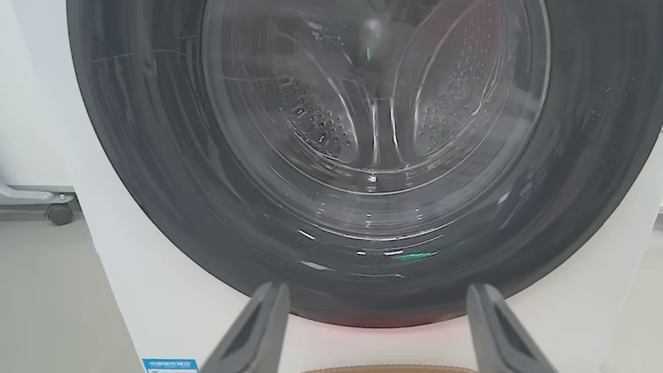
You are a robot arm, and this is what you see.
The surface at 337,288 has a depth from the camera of 17.2 in.
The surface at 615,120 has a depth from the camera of 13.3 in.
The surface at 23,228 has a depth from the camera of 46.6 in.
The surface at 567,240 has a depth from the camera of 15.1 in.
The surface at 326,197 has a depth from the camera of 18.5 in.
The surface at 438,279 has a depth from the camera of 16.5 in.
